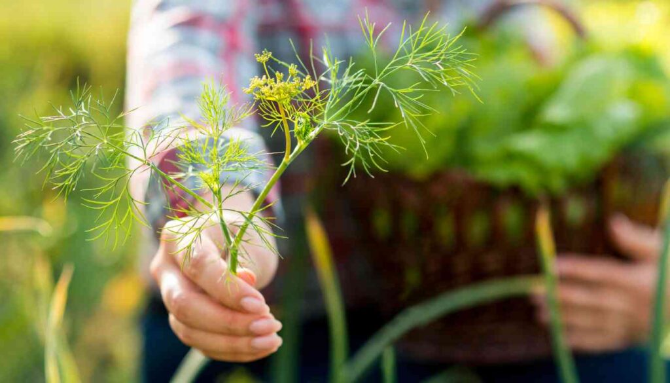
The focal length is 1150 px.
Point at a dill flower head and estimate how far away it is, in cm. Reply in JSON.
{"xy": [278, 87], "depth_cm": 59.4}
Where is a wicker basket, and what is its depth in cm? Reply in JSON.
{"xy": [477, 247], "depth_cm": 125.4}
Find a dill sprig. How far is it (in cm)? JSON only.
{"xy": [222, 154], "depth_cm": 70.4}
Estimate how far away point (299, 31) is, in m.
1.51
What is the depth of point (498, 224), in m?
1.24
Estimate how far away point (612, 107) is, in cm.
122.8
